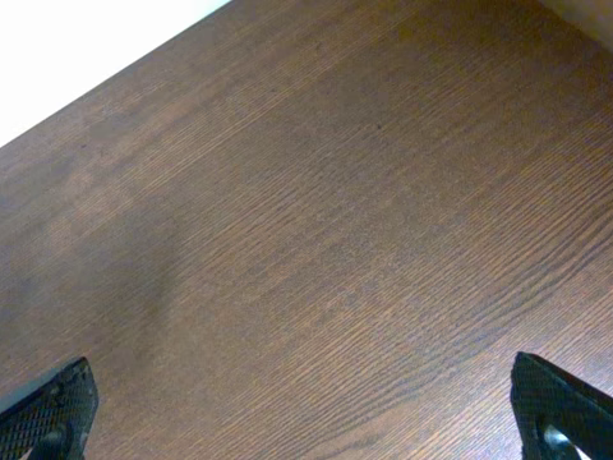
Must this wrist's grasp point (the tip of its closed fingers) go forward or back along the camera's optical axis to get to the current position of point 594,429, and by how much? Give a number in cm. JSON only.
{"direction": "back", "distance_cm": 2.5}

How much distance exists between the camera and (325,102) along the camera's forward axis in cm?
38.9

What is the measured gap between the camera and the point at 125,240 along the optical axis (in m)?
0.358

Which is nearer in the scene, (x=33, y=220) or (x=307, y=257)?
(x=307, y=257)

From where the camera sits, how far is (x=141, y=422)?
0.998ft

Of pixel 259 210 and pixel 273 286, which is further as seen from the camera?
pixel 259 210

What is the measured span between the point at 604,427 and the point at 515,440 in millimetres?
255

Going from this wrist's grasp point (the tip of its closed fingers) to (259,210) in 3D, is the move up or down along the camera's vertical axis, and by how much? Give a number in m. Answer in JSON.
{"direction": "up", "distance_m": 0.051}

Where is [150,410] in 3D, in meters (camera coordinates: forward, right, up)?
(0.307, -0.118, -0.136)

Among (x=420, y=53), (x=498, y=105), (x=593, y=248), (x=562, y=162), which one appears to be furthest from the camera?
(x=420, y=53)

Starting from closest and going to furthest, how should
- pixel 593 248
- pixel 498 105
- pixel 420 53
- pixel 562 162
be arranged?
pixel 593 248, pixel 562 162, pixel 498 105, pixel 420 53

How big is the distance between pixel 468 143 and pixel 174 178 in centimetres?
26.2

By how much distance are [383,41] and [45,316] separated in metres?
0.399

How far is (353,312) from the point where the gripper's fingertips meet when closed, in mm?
229

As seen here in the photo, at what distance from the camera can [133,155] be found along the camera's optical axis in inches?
15.29

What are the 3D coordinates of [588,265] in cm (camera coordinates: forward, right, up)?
(31.5, 21.1, -2.6)

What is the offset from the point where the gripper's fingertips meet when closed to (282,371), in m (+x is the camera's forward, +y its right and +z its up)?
(0.213, -0.014, -0.071)

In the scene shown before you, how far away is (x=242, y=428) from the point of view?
0.297 metres

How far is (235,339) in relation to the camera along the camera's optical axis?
32.0 cm

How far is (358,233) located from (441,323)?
9.3 centimetres

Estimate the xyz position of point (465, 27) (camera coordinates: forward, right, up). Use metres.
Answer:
(0.405, 0.154, 0.197)

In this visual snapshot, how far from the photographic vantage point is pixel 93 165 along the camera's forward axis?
388 millimetres

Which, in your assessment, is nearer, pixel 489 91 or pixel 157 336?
pixel 157 336

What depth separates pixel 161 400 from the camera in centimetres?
30.8

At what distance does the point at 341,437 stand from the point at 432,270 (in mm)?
139

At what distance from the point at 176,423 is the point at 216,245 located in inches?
5.47

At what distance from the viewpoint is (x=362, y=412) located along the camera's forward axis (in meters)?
0.294
